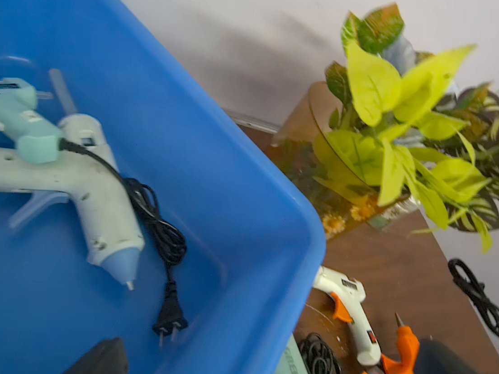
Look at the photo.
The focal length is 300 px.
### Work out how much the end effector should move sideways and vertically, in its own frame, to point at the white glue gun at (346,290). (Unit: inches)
Right 4.3 in / down 8.8 in.

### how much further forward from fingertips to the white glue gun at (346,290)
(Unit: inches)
9.1 in.

